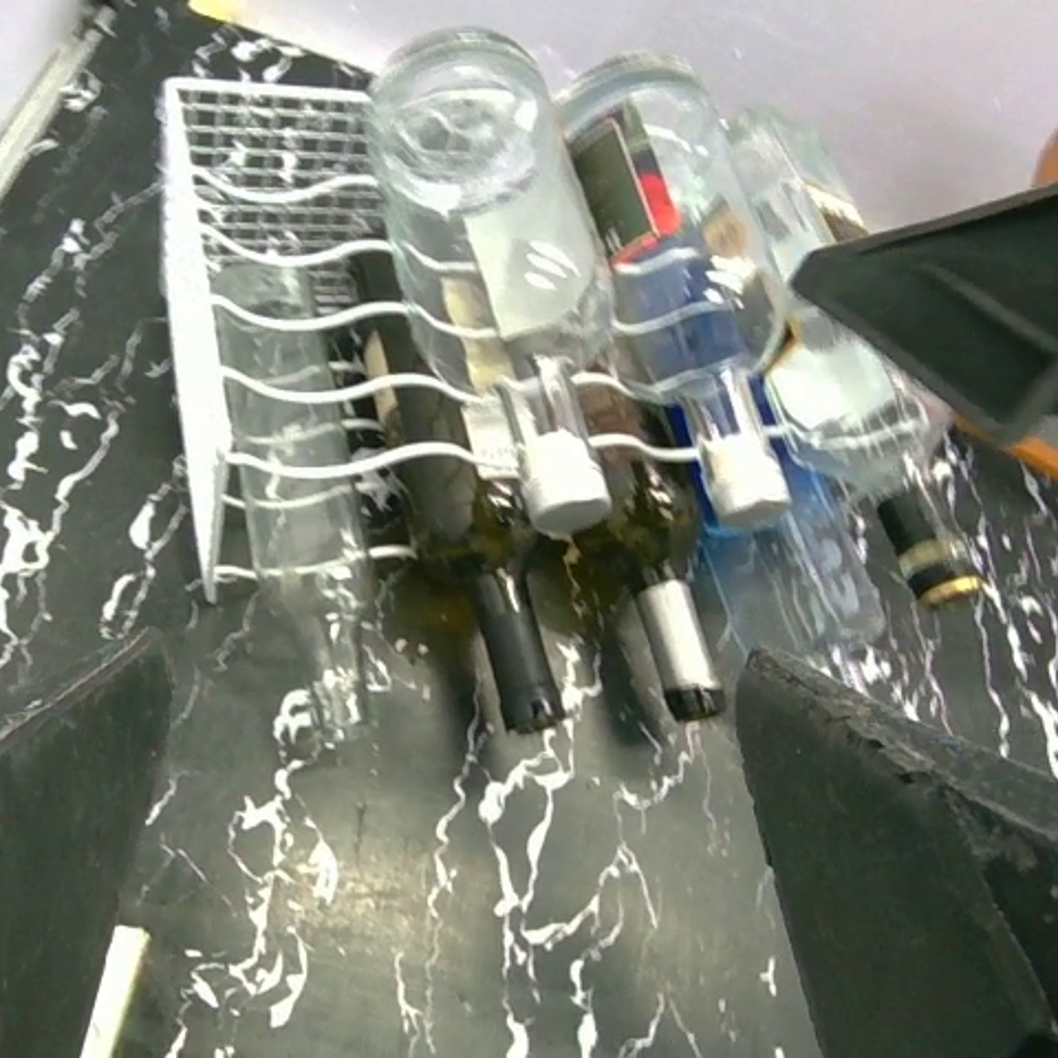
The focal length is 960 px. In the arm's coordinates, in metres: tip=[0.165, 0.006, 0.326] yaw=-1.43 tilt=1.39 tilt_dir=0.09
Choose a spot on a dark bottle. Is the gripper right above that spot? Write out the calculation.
Dark bottle: at (470, 530)
Where the gripper would land: (260, 920)
Error right in the picture ≈ 0.078 m
Error up in the picture ≈ 0.175 m
Picture right, in the arm's axes = (cos(yaw), sin(yaw)) = (cos(-1.43), sin(-1.43)) = (0.140, -0.990)
Picture up, in the arm's axes = (-sin(yaw), cos(yaw)) = (0.990, 0.140)
Move = error right · picture right + error up · picture up = 0.078 · (0.140, -0.990) + 0.175 · (0.990, 0.140) = (0.184, -0.053) m
New position = tip + move = (0.165, 0.006) + (0.184, -0.053) = (0.349, -0.047) m
Distance to move = √(0.184² + (-0.053)²) = 0.191 m
Lined up (within 0.02 m)? 0.191 ≥ 0.02, so no
